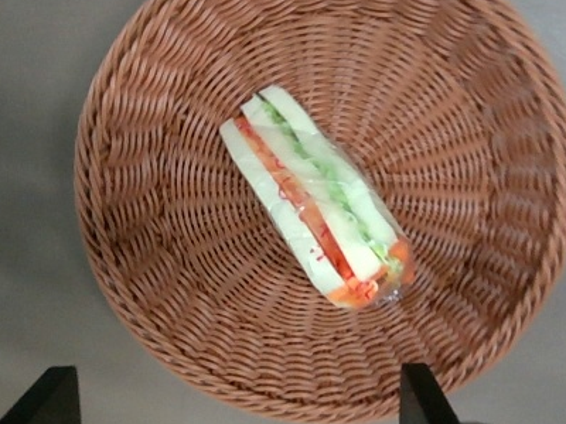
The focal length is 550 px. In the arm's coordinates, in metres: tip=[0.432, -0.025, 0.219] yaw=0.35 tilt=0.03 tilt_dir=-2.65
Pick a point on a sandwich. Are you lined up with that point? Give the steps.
Sandwich: at (320, 208)
Going straight down, the gripper lands at: (291, 261)
Gap right in the picture ≈ 0.014 m
Gap up in the picture ≈ 0.025 m
Picture right, in the arm's axes = (cos(yaw), sin(yaw)) = (cos(0.35), sin(0.35)) = (0.939, 0.343)
Picture up, in the arm's axes = (-sin(yaw), cos(yaw)) = (-0.343, 0.939)
Move = gap right × picture right + gap up × picture up = 0.014 × (0.939, 0.343) + 0.025 × (-0.343, 0.939) = (0.005, 0.028) m
Target = tip + move = (0.432, -0.025) + (0.005, 0.028) = (0.437, 0.003) m
Length of the move = √(0.005² + 0.028²) = 0.028 m
Lined up (within 0.02 m)? 0.028 ≥ 0.02, so no
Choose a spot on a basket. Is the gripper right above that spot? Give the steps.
Basket: at (164, 267)
Going straight down, the gripper lands at: (291, 261)
Gap right in the picture ≈ -0.090 m
Gap up in the picture ≈ -0.033 m
Picture right, in the arm's axes = (cos(yaw), sin(yaw)) = (cos(0.35), sin(0.35)) = (0.939, 0.343)
Picture up, in the arm's axes = (-sin(yaw), cos(yaw)) = (-0.343, 0.939)
Move = gap right × picture right + gap up × picture up = -0.090 × (0.939, 0.343) + (-0.033) × (-0.343, 0.939) = (-0.073, -0.062) m
Target = tip + move = (0.432, -0.025) + (-0.073, -0.062) = (0.359, -0.087) m
Length of the move = √((-0.073)² + (-0.062)²) = 0.096 m
Lined up (within 0.02 m)? 0.096 ≥ 0.02, so no
